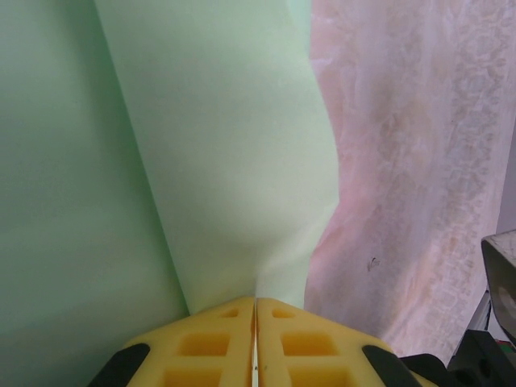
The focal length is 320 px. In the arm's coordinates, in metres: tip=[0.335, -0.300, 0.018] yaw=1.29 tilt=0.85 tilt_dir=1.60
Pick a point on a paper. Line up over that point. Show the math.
Paper: at (226, 109)
Spot straight below the gripper: (244, 306)
Error right in the picture ≈ -0.006 m
Error up in the picture ≈ 0.058 m
Picture right, in the arm's axes = (cos(yaw), sin(yaw)) = (cos(1.29), sin(1.29)) = (0.277, 0.961)
Picture up, in the arm's axes = (-sin(yaw), cos(yaw)) = (-0.961, 0.277)
Move = error right · picture right + error up · picture up = -0.006 · (0.277, 0.961) + 0.058 · (-0.961, 0.277) = (-0.057, 0.010) m
Target = tip + move = (0.335, -0.300) + (-0.057, 0.010) = (0.278, -0.290) m
Distance to move = √((-0.057)² + 0.010²) = 0.058 m
Lined up before the move (within 0.02 m)? 0.058 ≥ 0.02, so no
